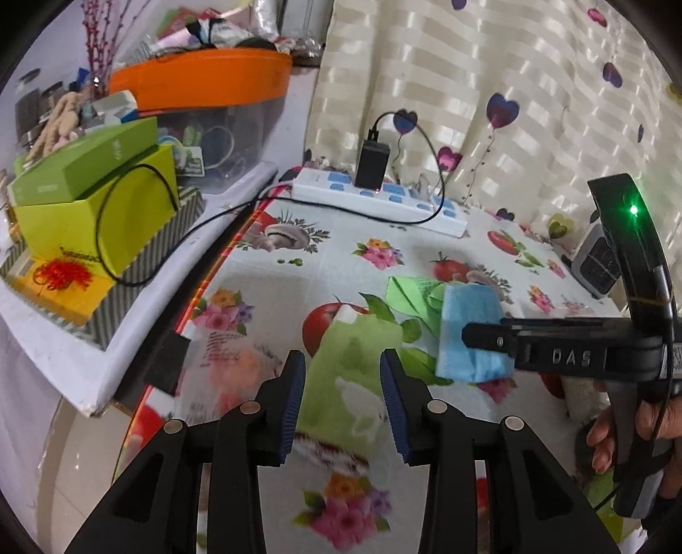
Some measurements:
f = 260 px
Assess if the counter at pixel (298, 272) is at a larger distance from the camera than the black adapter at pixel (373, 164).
No
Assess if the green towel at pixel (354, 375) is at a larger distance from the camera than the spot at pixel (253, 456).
Yes
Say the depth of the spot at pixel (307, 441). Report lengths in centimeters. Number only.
11.9
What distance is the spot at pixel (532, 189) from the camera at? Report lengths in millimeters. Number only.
390
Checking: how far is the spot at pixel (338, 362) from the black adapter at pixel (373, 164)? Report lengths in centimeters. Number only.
27.5
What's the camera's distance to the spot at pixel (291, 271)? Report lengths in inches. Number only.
9.8
